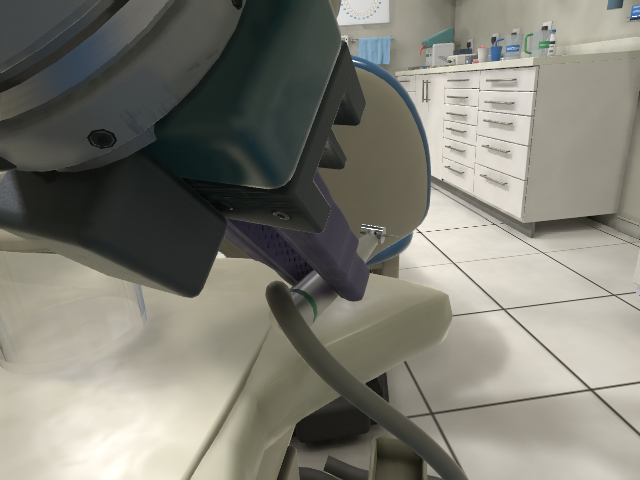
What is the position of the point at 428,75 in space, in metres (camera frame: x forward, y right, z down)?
(3.195, 0.811, -1.229)

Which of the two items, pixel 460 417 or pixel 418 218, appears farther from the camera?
pixel 460 417

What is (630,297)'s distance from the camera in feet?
5.300

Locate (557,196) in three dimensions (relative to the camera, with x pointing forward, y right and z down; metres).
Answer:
(2.176, 1.209, -0.221)

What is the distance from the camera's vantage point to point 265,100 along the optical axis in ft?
0.223

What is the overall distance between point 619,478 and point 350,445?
583 mm

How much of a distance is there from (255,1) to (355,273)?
0.128 meters

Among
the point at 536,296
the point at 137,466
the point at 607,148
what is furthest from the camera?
the point at 607,148

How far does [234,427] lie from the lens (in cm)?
19.5

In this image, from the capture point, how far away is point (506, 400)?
1156 mm

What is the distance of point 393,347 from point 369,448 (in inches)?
34.57

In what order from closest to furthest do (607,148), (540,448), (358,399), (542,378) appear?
(358,399) → (540,448) → (542,378) → (607,148)

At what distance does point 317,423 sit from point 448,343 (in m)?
0.606

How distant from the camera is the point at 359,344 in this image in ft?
0.854

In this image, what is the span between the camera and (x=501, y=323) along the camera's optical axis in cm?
150.8

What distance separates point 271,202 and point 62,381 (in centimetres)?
20.5

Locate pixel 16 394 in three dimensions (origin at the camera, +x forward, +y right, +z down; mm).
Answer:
(219, -156, 79)

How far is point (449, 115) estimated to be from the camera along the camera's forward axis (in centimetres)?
290.5

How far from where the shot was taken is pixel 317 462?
39.70 inches

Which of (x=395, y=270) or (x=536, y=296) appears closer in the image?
(x=395, y=270)

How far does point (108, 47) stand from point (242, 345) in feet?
0.685

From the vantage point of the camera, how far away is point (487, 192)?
250.2 centimetres

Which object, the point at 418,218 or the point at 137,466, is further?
the point at 418,218
